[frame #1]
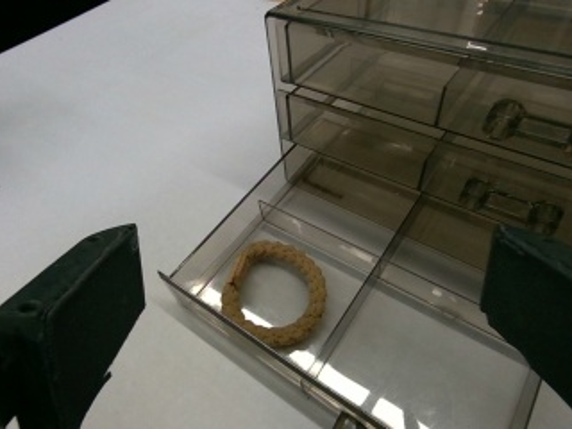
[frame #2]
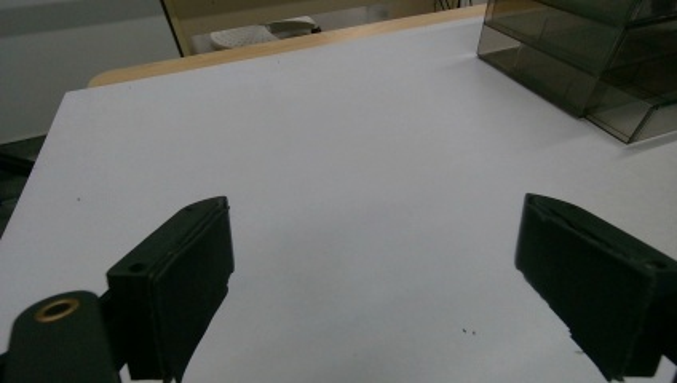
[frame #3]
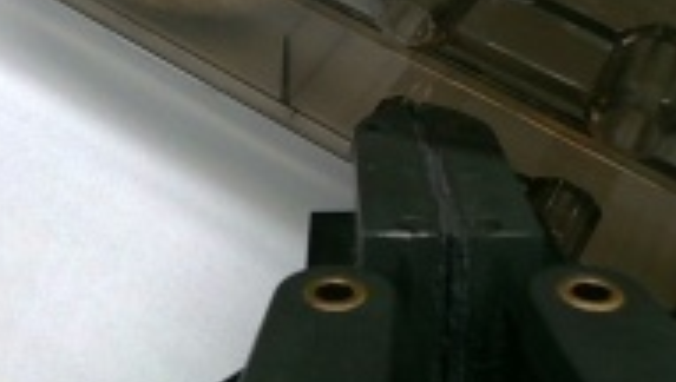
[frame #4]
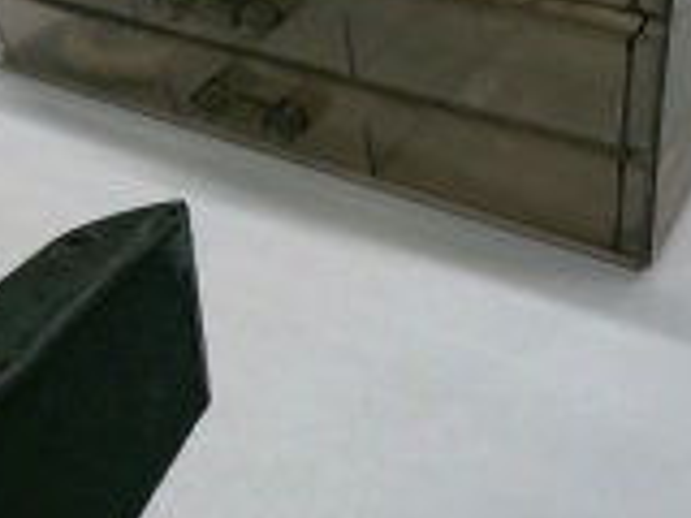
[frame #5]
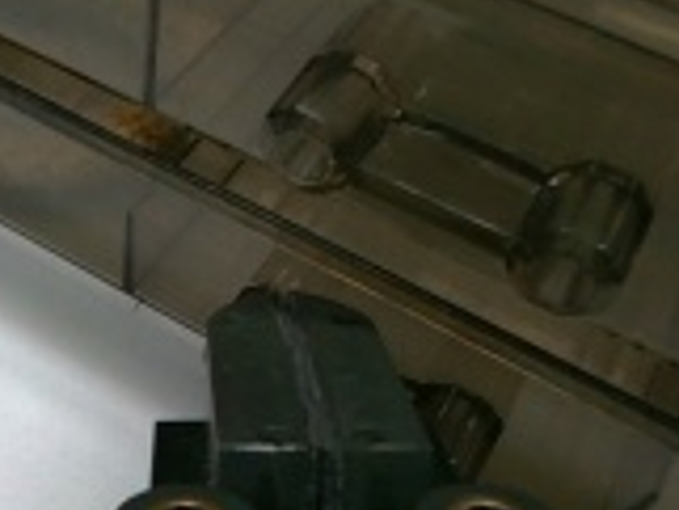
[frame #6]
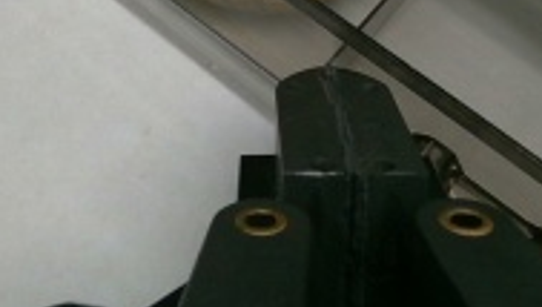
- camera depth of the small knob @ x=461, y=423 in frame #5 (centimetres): 9.4
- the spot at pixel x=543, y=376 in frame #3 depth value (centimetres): 6.7
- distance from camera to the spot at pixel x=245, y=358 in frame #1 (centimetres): 17.6
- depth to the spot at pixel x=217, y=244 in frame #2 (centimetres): 8.3
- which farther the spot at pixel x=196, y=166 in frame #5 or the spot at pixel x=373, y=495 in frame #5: spot at pixel x=196, y=166 in frame #5
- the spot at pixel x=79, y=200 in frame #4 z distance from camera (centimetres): 28.1
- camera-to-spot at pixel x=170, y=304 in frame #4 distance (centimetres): 9.3
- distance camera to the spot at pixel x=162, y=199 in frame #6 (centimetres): 11.2
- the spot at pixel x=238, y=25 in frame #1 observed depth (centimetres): 40.6
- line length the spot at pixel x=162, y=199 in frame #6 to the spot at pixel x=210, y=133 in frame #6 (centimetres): 1.5
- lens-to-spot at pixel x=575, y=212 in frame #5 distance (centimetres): 8.5
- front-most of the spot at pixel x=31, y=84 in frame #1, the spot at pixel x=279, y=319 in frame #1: spot at pixel x=279, y=319 in frame #1
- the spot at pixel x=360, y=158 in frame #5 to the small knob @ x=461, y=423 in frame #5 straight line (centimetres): 2.9
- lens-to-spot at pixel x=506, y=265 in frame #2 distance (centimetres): 18.0
